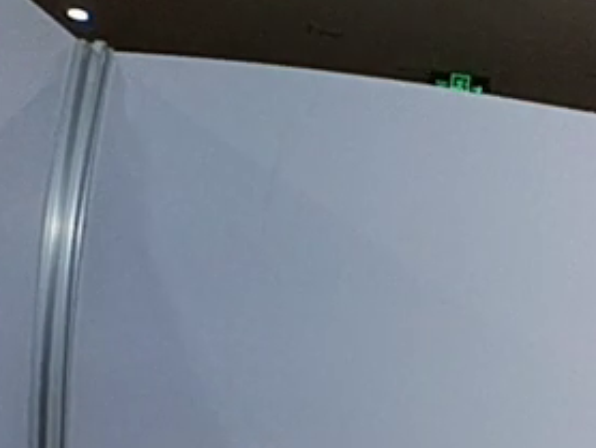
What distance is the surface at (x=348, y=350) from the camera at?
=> 63.2 cm
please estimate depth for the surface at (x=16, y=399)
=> 60.5 cm
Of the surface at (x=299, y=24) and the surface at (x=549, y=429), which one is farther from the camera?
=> the surface at (x=299, y=24)
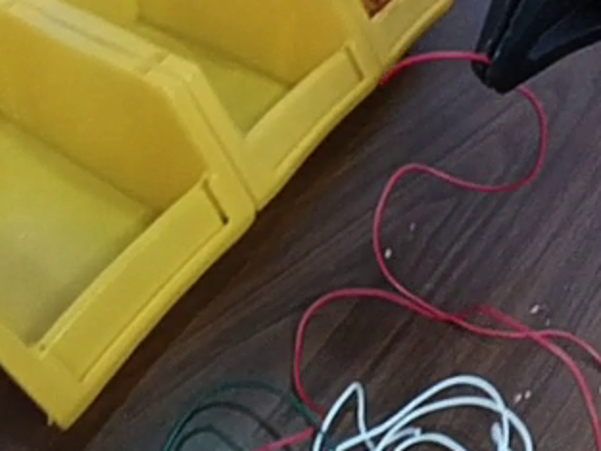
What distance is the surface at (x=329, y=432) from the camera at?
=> 24.2 cm
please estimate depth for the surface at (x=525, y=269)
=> 30.6 cm
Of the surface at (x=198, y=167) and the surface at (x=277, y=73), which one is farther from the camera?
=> the surface at (x=277, y=73)
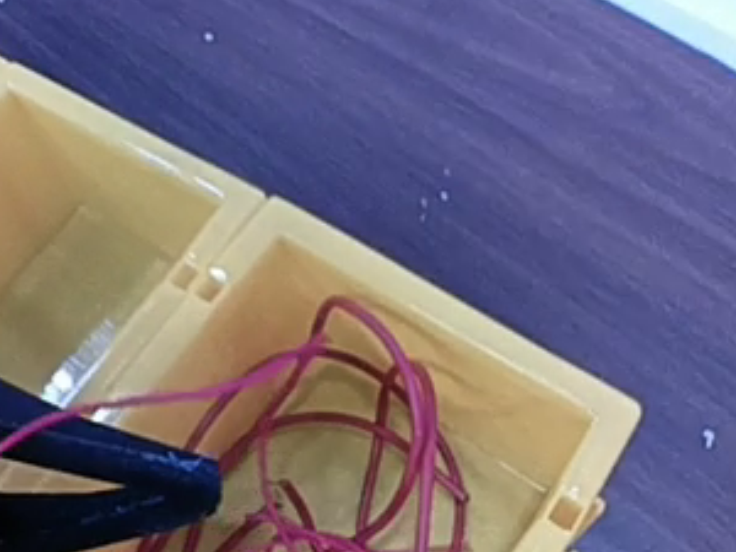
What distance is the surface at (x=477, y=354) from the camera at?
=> 21.5 cm
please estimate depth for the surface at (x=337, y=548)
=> 25.3 cm
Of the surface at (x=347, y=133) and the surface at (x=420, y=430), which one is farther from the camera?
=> the surface at (x=347, y=133)
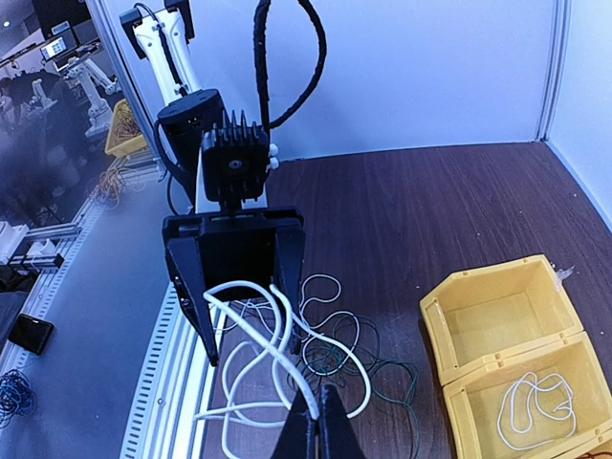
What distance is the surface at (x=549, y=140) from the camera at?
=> 66.9 cm
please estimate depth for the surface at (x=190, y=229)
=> 21.0 cm
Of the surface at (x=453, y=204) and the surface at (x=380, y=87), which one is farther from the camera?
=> the surface at (x=380, y=87)
